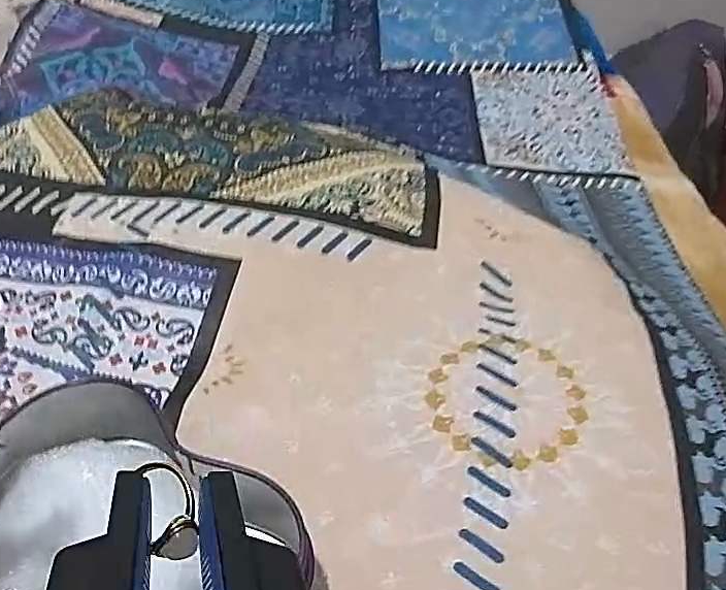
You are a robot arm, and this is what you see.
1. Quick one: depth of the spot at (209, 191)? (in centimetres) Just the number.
26.9
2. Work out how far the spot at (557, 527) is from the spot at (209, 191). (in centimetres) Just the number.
19.3
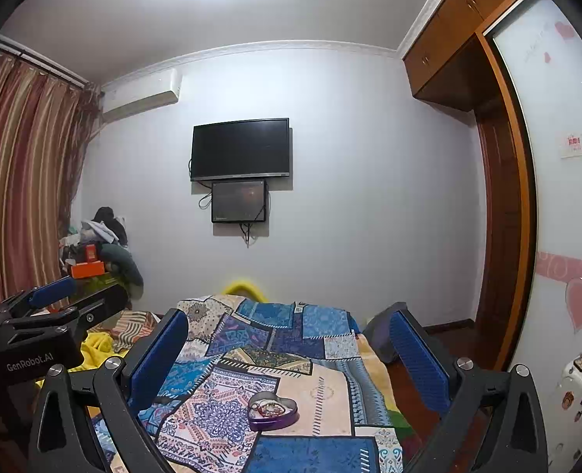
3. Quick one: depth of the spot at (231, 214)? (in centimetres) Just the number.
161.7
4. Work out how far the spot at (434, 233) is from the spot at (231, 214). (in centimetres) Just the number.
155.5
